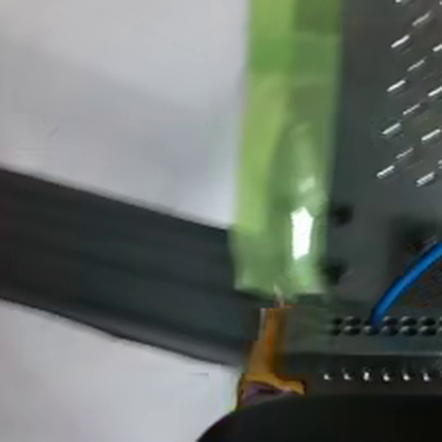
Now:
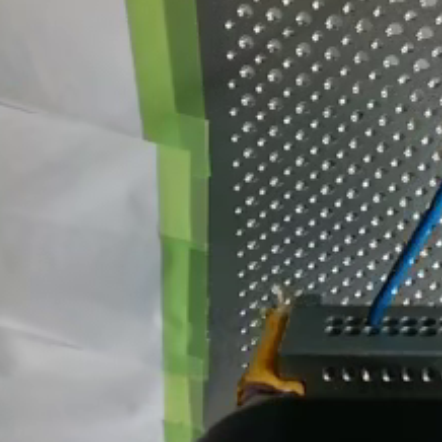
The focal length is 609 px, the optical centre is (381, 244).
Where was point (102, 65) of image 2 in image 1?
out of view
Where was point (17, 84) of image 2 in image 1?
out of view
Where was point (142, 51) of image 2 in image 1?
out of view
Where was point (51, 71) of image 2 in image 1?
out of view
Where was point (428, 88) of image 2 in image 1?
out of view
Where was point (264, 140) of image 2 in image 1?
out of view
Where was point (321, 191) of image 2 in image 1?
out of view
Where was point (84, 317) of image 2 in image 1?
out of view
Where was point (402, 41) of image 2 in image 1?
out of view
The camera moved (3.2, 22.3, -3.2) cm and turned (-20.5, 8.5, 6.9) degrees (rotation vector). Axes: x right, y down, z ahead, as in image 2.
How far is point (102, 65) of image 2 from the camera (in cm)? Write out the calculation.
In image 1: out of view, so can't triangulate
Depth by eye ~ 44.2 cm
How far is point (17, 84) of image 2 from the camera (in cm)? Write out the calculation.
In image 1: out of view, so can't triangulate
Depth by eye ~ 46.3 cm
